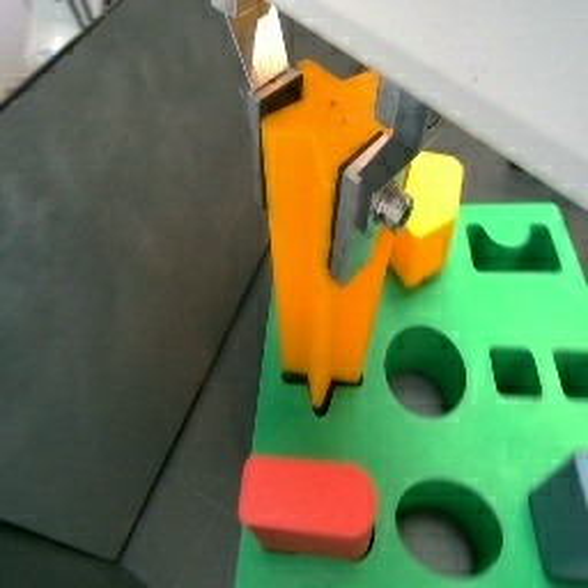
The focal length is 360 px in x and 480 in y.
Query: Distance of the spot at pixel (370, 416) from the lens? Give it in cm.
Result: 23.0
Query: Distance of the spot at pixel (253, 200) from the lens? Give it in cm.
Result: 36.6
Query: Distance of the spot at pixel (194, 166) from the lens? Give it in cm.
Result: 33.1
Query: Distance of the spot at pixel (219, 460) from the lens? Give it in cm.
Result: 28.1
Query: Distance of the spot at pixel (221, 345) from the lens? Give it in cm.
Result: 32.8
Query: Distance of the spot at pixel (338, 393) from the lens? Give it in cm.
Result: 24.0
